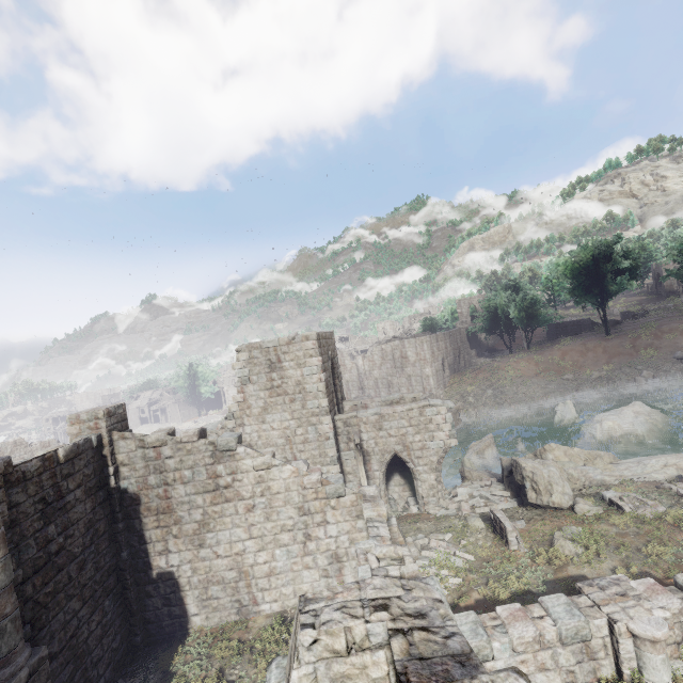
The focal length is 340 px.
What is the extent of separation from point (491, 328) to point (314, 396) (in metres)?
45.1

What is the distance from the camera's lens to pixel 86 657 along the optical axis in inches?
395

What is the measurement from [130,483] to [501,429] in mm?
31219

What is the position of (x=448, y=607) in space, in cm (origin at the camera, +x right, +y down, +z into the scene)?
(112, 279, 357)

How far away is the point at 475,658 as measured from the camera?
2.56 metres

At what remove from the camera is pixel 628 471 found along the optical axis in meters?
16.3

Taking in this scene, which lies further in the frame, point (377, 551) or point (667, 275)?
point (667, 275)

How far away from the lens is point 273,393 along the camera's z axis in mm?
17219

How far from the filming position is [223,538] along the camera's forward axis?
40.1 feet

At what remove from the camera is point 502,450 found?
28906mm

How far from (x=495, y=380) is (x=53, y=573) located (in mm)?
43295

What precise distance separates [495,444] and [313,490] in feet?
68.0

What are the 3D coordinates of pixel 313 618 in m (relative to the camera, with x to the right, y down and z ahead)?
(-0.28, 2.72, 3.35)

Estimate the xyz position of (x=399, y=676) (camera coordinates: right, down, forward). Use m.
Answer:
(0.41, 2.37, 2.42)

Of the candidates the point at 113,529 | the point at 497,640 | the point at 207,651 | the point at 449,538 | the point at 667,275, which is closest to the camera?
the point at 497,640

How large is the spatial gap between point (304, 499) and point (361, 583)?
9179 mm

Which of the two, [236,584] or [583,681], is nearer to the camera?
[583,681]

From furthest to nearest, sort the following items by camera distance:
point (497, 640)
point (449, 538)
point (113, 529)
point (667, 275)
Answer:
point (667, 275), point (449, 538), point (113, 529), point (497, 640)

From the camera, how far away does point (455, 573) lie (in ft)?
39.0

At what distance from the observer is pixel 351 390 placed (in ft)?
164

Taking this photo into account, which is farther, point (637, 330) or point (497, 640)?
point (637, 330)

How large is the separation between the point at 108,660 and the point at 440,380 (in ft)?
131

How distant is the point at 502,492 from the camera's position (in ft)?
54.4
